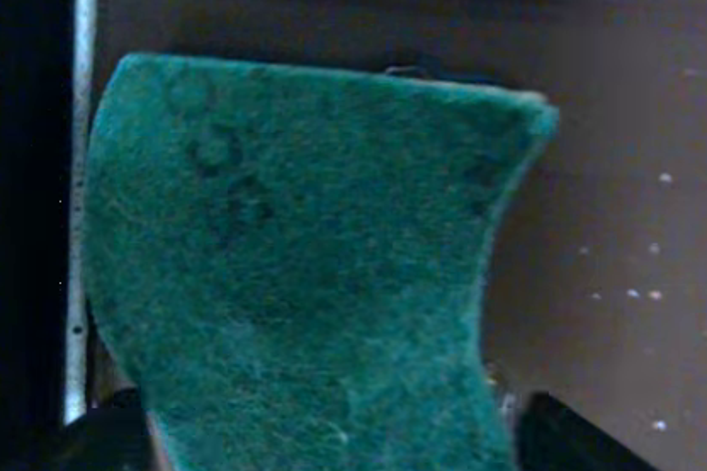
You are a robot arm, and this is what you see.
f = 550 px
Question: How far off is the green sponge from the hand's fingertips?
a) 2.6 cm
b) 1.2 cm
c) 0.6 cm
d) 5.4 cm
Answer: a) 2.6 cm

